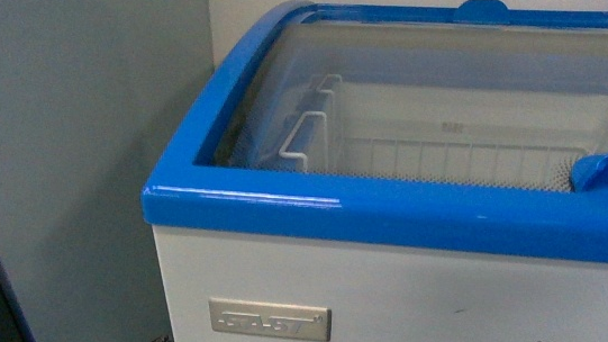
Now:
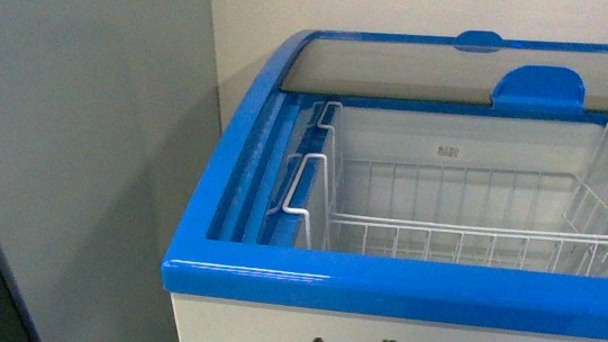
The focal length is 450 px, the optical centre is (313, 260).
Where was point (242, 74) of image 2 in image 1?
hidden
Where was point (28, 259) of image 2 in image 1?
[18, 248]
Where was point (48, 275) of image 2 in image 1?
[39, 265]
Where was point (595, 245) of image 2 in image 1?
out of view
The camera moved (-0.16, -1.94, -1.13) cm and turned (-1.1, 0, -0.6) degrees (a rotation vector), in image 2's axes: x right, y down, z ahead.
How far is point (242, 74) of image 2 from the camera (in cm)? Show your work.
Same point in image 1: hidden, so can't triangulate
Depth by eye ≈ 77.5 cm
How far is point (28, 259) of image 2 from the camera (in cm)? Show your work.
Same point in image 1: (18, 248)
Lens distortion: small
Without the rotation = (18, 248) rotated by (1.1, 0, 0.6) degrees = (18, 236)
Parallax in y = 236 − 259 = -23 px
Pixels from centre = 236 − 260 = -24 px
Depth = (focal length × move down − pixels from centre × move ahead) / parallax = (450 × (-1.94) − (-24) × (-1.13)) / (-23) = (-873 − 27.12) / (-23) = -900.12 / (-23) = 39.1 cm
